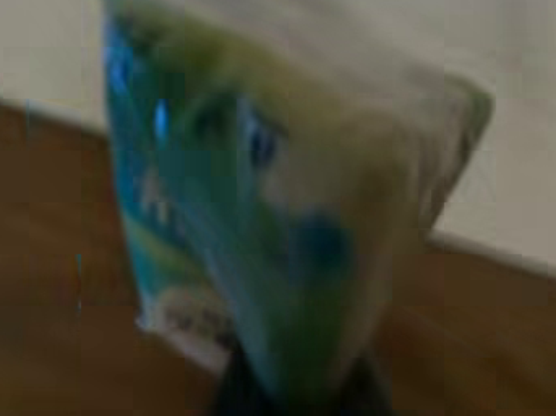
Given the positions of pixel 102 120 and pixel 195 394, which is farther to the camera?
pixel 102 120

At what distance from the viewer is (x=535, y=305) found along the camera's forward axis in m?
0.381

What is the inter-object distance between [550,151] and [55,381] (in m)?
0.282

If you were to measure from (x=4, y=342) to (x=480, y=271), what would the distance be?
11.68 inches

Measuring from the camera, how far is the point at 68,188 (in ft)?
0.921

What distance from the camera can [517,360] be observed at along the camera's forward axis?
1.172ft

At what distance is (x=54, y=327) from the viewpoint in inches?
10.11

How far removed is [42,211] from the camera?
10.71 inches

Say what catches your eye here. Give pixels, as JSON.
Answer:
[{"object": "blue-green packet", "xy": [274, 199]}]

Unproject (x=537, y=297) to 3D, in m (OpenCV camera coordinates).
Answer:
(0.189, 0.065, 0.384)

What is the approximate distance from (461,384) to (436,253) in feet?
0.278

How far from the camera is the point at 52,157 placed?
0.283m

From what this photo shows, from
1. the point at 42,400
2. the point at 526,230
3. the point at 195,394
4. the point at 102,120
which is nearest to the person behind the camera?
the point at 42,400

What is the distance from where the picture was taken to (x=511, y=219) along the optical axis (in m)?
0.368

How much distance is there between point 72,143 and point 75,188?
0.027 meters

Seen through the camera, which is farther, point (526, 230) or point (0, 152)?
point (526, 230)

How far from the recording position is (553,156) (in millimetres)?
293

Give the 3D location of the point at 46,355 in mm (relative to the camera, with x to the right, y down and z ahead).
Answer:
(-109, 69, 252)
